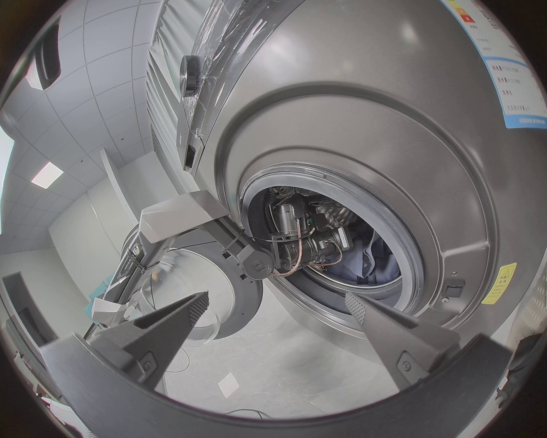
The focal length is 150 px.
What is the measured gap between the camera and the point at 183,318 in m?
0.065

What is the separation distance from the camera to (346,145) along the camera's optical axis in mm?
96

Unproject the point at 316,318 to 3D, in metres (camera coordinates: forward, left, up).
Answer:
(0.363, -0.119, -0.288)

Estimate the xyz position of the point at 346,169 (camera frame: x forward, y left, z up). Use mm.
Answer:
(109, -58, 39)

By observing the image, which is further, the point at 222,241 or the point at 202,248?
the point at 202,248

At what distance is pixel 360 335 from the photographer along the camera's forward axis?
9.40 inches

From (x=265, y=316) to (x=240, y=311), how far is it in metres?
0.401

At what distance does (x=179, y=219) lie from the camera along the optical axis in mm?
212

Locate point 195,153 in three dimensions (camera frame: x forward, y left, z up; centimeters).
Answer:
(26.9, 16.2, 13.3)

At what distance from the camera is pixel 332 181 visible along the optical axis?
0.395 feet

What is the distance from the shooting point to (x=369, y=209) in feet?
0.352

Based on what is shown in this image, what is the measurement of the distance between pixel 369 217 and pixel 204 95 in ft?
0.745

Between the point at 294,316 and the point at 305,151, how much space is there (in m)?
0.642

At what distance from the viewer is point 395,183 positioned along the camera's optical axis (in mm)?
87

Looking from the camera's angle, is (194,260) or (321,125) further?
(194,260)

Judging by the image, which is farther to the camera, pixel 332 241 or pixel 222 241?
pixel 332 241

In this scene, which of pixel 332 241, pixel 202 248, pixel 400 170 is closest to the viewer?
pixel 400 170

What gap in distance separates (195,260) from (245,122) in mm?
340

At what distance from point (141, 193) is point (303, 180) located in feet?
14.840

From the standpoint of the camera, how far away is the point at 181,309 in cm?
6.5

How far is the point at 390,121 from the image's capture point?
0.209ft

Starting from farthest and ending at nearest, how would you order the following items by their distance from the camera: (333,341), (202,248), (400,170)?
(333,341) → (202,248) → (400,170)

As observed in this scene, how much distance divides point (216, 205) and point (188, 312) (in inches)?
7.80
